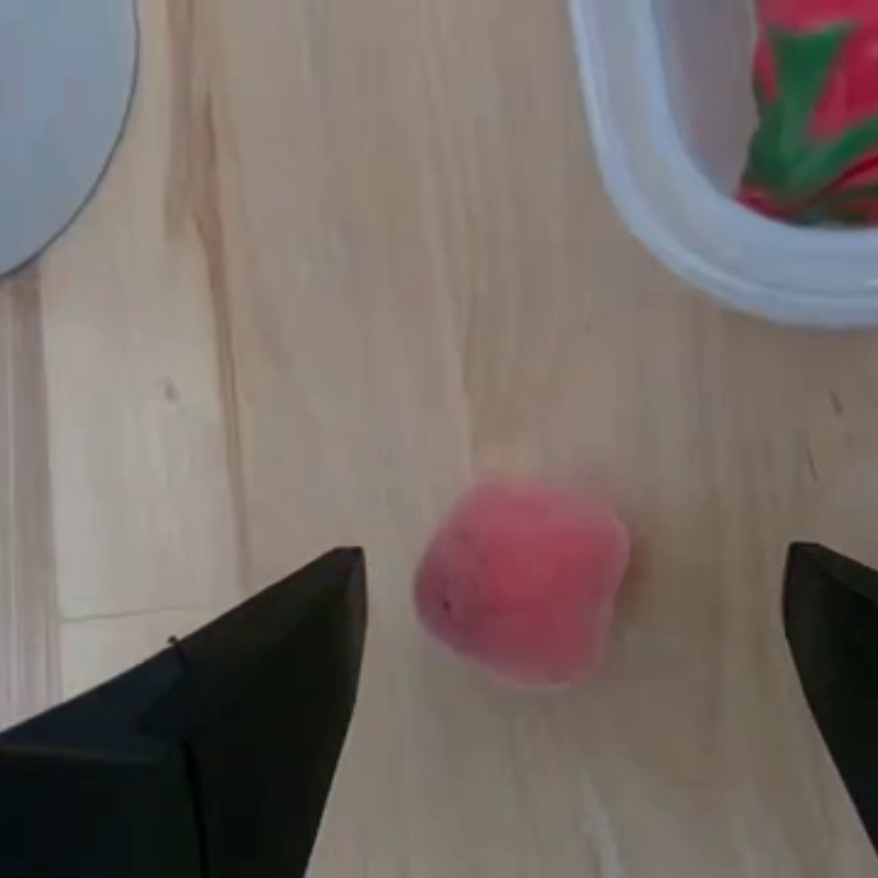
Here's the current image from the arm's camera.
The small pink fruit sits 0.7 centimetres from the gripper's fingertips.
